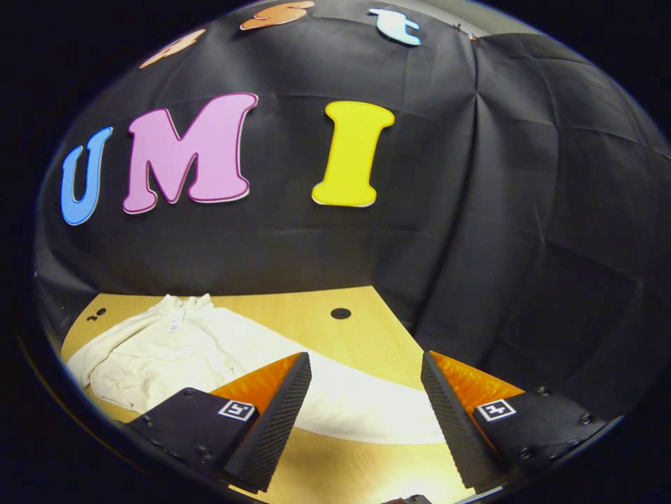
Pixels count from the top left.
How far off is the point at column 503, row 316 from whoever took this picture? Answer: 531 millimeters
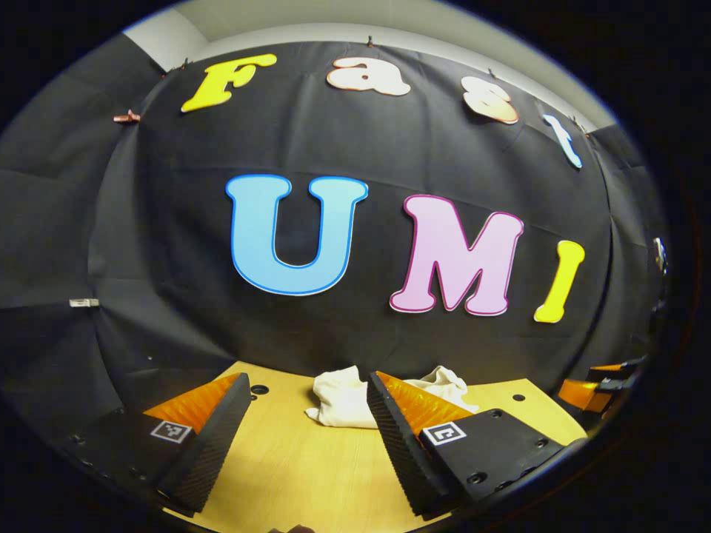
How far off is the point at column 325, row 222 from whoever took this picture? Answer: 521 millimeters
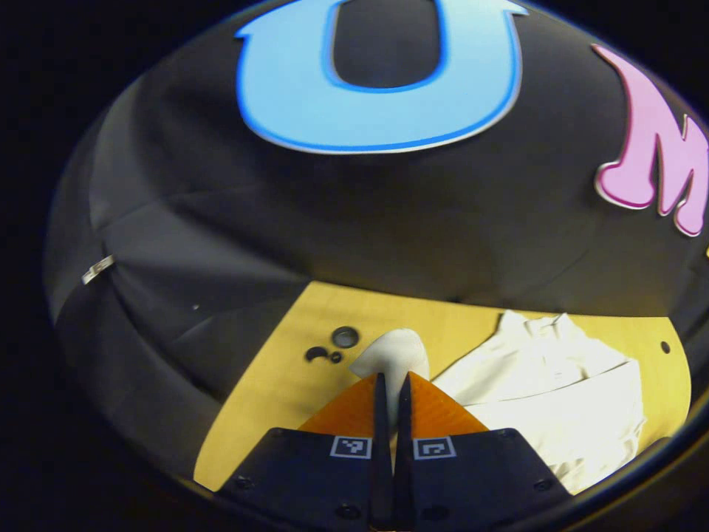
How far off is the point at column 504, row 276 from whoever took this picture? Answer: 315 millimeters
